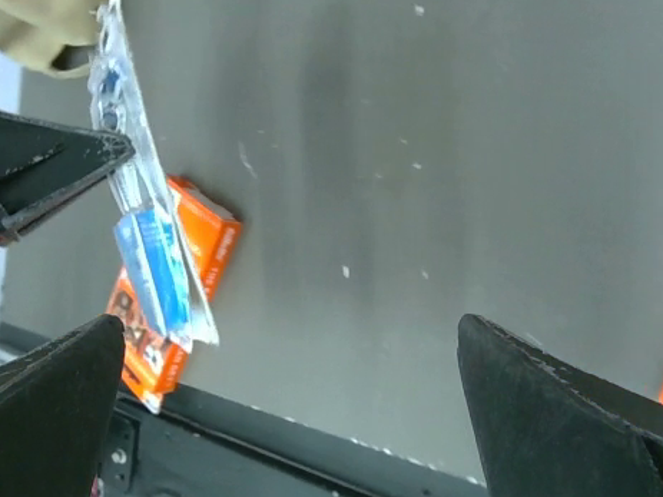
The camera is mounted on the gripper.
Query: I need the actual distance from the surface at (552,310) to the surface at (594,343), not the on-screen one. Tell me briefly.
Result: Approximately 2.8 centimeters.
Query: I need the actual distance from the surface at (616,454) to the surface at (424,481), not the on-screen one. Tell me briefly.
Result: Approximately 31.9 centimeters.
Query: I need the actual distance from the surface at (166,494) to the surface at (113,153), not the on-screen one. Tell me briefly.
Result: Approximately 33.3 centimeters.
